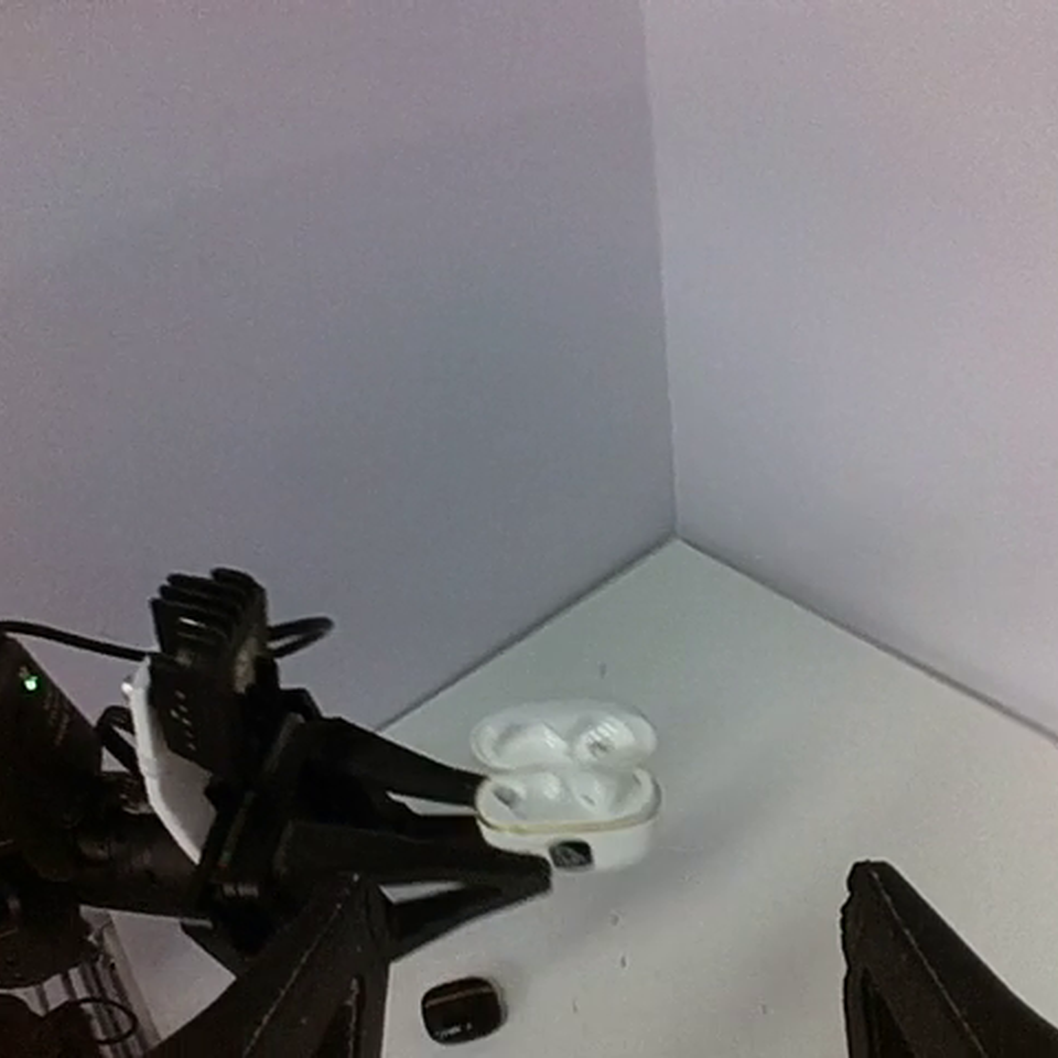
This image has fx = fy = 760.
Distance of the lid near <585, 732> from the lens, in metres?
approx. 0.216 metres
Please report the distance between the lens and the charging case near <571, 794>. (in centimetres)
approx. 20.5 centimetres
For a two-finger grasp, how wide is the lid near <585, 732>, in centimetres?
approx. 1.8 centimetres
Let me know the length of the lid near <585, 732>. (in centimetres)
approx. 5.4 centimetres
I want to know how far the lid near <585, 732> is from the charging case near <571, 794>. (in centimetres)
approx. 1.9 centimetres
